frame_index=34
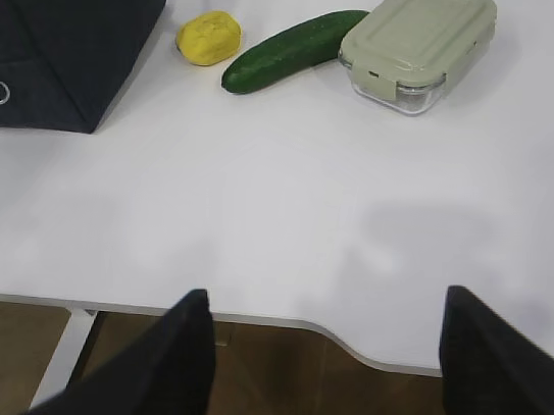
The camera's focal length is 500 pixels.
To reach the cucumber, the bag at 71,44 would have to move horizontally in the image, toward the right.
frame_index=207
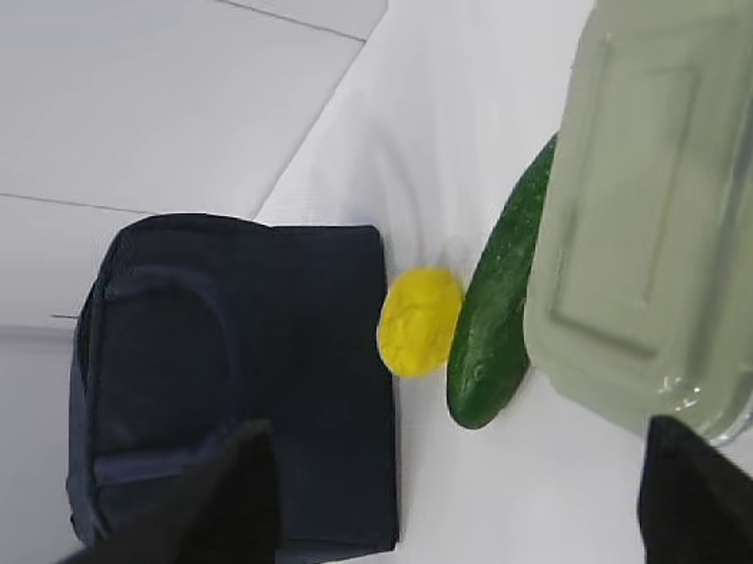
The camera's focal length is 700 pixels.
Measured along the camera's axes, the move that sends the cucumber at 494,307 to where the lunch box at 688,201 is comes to 4.8 cm to the right, 2.8 cm up and 12.6 cm back.
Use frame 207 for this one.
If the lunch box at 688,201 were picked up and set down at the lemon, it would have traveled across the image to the left.
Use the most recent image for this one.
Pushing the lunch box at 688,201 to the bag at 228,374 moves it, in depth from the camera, farther
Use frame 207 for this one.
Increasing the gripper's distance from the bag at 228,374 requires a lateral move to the right.
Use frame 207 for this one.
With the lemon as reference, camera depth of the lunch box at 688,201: closer.
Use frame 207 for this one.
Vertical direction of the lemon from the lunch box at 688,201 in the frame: down
